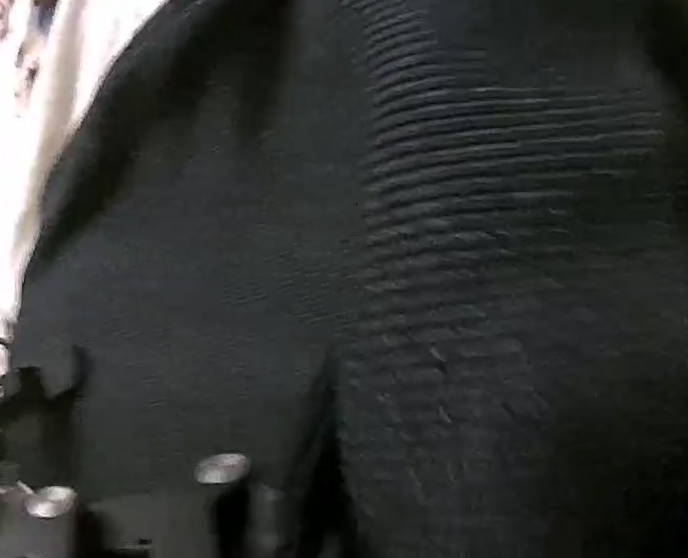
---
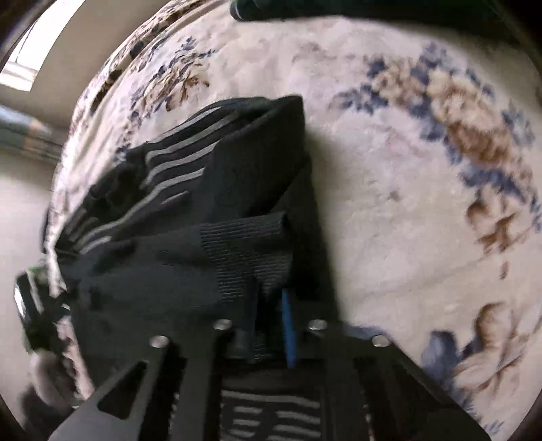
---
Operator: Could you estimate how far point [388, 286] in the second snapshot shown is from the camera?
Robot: As far as I can tell, point [388, 286] in the second snapshot shown is 12.9 cm from the camera.
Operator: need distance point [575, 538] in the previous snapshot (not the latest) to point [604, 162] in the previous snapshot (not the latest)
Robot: The actual distance between point [575, 538] in the previous snapshot (not the latest) and point [604, 162] in the previous snapshot (not the latest) is close to 4.2 cm.
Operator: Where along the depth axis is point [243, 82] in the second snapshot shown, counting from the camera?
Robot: Along the camera's viewing axis, point [243, 82] in the second snapshot shown is 19.9 cm out.
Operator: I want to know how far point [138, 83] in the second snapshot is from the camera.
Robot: The distance from the camera to point [138, 83] in the second snapshot comes out to 31.3 cm.
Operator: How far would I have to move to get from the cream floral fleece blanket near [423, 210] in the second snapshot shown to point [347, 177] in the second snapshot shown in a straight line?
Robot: Measured point to point, the cream floral fleece blanket near [423, 210] in the second snapshot shown and point [347, 177] in the second snapshot shown are 6.5 cm apart.
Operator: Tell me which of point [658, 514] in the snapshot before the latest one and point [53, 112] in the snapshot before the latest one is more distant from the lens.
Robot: For point [658, 514] in the snapshot before the latest one versus point [53, 112] in the snapshot before the latest one, the deeper object is point [53, 112] in the snapshot before the latest one.
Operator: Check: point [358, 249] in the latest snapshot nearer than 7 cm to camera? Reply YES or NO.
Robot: NO.
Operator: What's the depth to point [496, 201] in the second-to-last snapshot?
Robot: In camera coordinates, point [496, 201] in the second-to-last snapshot has a depth of 6.7 cm.
